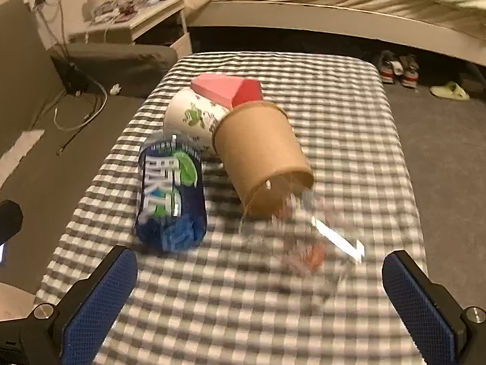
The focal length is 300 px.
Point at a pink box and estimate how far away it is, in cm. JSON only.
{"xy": [226, 87], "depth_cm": 36.3}
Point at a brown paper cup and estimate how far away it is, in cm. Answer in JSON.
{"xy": [261, 159], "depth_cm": 25.5}
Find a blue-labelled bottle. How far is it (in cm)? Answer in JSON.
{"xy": [171, 198], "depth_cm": 23.9}
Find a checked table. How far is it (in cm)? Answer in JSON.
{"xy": [242, 327], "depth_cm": 21.9}
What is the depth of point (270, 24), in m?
1.35
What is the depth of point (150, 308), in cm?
23.0
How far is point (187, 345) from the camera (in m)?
0.21
